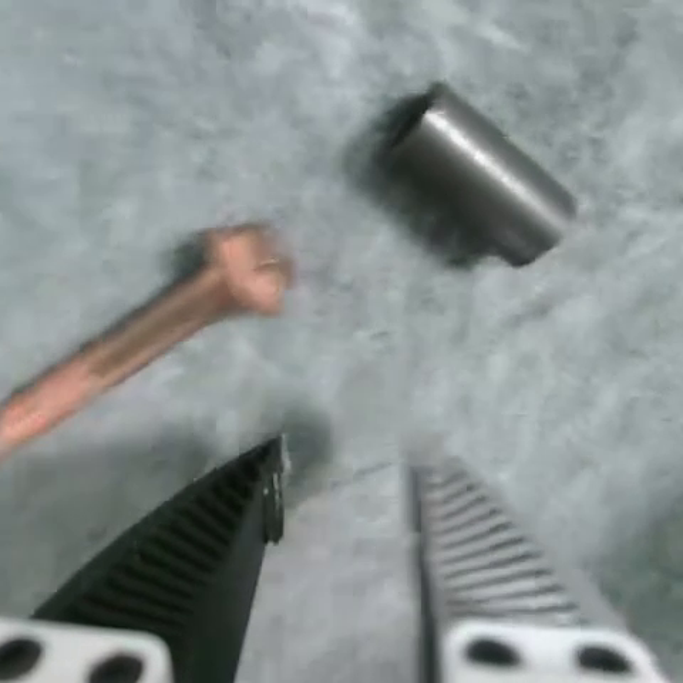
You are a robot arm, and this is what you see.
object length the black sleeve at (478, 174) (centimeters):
3.9
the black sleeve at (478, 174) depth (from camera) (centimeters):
11.4
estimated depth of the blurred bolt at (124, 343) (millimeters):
128
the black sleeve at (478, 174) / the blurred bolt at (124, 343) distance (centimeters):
7.5
